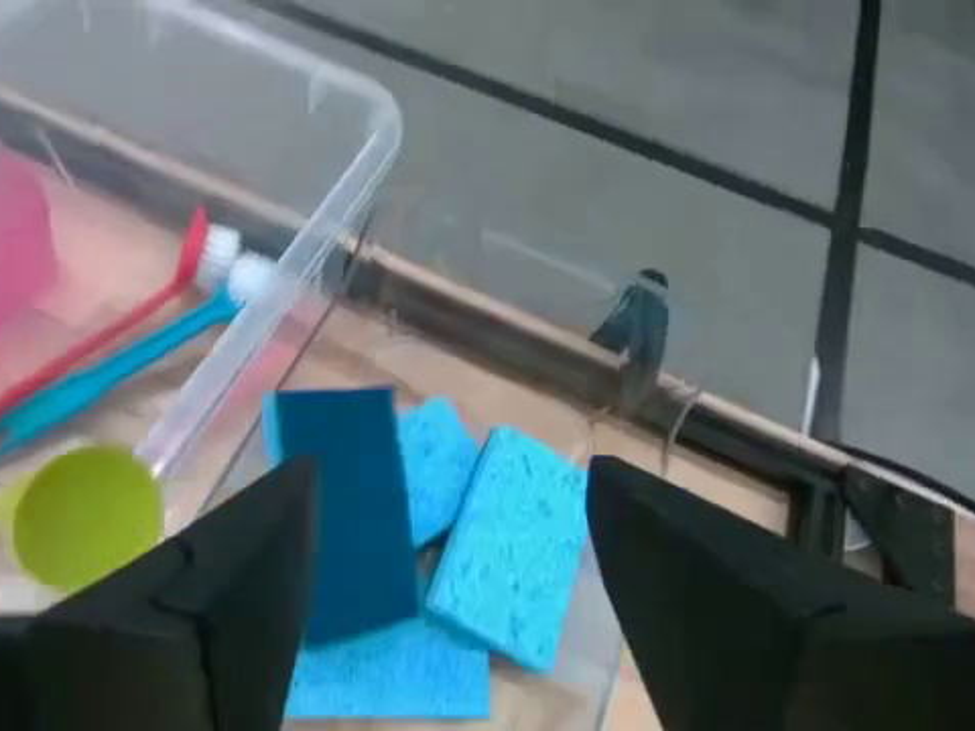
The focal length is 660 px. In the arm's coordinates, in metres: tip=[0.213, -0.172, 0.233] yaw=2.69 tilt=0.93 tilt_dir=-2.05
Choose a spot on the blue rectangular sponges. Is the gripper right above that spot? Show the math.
Blue rectangular sponges: at (504, 537)
Going straight down, the gripper lands at: (398, 677)
Error right in the picture: about 0.054 m
Error up in the picture: about 0.066 m
Picture right, in the arm's axes = (cos(yaw), sin(yaw)) = (cos(2.69), sin(2.69)) = (-0.900, 0.436)
Picture up, in the arm's axes = (-sin(yaw), cos(yaw)) = (-0.436, -0.900)
Move = error right * picture right + error up * picture up = 0.054 * (-0.900, 0.436) + 0.066 * (-0.436, -0.900) = (-0.077, -0.036) m
Target = tip + move = (0.213, -0.172) + (-0.077, -0.036) = (0.136, -0.208) m
Length of the move = sqrt((-0.077)^2 + (-0.036)^2) = 0.085 m
Lined up (within 0.02 m)? 0.085 >= 0.02, so no
